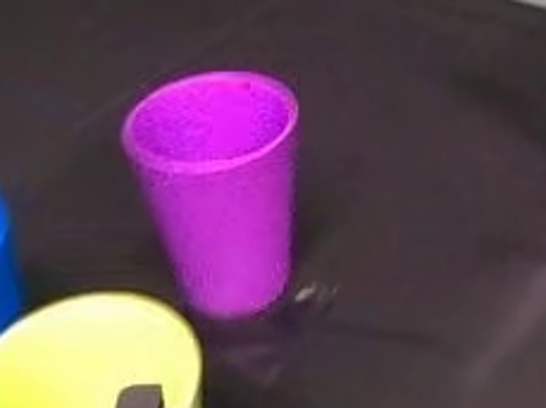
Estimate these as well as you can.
Can u tell how long the purple cup at pixel (211, 139) is
(Unit: cm)

Roughly 9.7 cm.

How far should the jaws open to grab the purple cup at pixel (211, 139) in cm?

Roughly 5.4 cm.

How far are the purple cup at pixel (211, 139) and the green cup at pixel (36, 397) from each other in cm?

Roughly 14.6 cm.

Find the distance between the green cup at pixel (36, 397) and the camera. (Unit: cm)

Roughly 27.2 cm.

